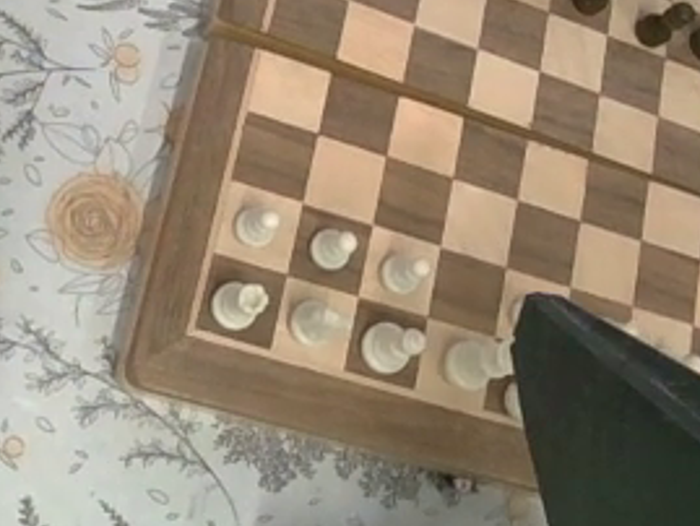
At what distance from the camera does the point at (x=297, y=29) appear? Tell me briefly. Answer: Roughly 45.8 cm.
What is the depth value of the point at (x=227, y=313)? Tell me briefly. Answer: Roughly 42.3 cm from the viewpoint.
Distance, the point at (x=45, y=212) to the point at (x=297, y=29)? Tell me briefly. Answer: Looks like 12.7 cm.
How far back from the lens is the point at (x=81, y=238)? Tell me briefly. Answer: About 43.6 cm from the camera.
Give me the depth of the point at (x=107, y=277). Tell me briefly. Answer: It's roughly 43.8 cm from the lens.
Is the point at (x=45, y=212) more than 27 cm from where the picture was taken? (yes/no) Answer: Yes.
